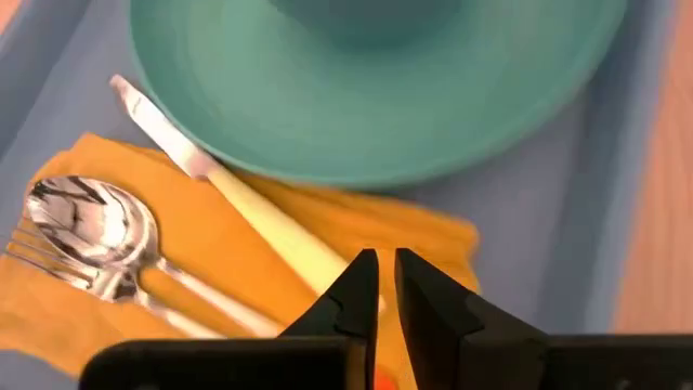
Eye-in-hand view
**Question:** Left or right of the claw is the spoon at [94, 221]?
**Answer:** Left

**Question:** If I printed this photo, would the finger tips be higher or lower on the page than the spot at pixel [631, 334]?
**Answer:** Higher

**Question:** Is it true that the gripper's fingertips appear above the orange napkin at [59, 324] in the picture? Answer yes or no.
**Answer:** Yes

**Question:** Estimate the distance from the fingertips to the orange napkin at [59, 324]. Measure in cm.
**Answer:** Approx. 17.0 centimetres

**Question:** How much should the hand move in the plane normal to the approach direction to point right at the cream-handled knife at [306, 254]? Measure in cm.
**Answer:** 3.0 centimetres left, 2.5 centimetres down

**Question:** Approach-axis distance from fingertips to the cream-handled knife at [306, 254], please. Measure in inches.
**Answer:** Approx. 1.9 inches

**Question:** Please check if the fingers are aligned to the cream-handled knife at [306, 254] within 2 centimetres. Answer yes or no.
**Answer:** No

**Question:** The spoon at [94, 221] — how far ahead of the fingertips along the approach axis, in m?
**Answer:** Approx. 0.062 metres

